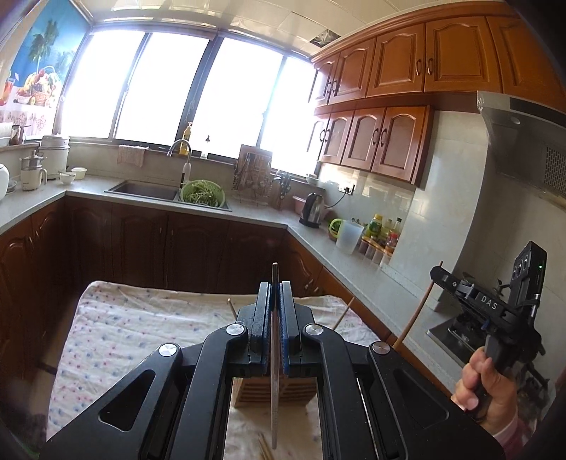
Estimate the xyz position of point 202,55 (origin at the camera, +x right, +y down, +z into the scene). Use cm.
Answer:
(-60.7, -154.0, 136.5)

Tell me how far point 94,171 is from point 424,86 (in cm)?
218.5

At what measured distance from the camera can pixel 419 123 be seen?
0.79 m

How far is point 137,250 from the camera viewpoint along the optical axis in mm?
1107

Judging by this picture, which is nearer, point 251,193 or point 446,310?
point 446,310

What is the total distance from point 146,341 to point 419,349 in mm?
697

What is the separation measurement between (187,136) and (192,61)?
76.0 centimetres

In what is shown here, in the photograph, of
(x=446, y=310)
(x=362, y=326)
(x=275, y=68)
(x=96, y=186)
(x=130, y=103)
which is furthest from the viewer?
(x=275, y=68)

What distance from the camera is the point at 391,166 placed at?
0.97 metres

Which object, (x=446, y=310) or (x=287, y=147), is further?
(x=287, y=147)

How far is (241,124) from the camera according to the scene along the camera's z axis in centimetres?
172.5

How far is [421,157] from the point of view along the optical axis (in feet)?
2.62

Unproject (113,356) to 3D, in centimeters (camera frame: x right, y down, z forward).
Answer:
(-30.4, 23.7, 28.2)

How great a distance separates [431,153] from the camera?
783 mm

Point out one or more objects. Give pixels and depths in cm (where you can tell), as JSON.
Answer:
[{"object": "wooden holder", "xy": [253, 392], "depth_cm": 27.2}, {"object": "flat metal utensil", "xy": [274, 354]}, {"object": "cloth", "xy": [123, 318], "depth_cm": 38.3}]

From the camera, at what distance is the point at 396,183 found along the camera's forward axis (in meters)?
1.23

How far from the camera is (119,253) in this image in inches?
42.16

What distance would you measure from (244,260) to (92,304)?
101.6 cm
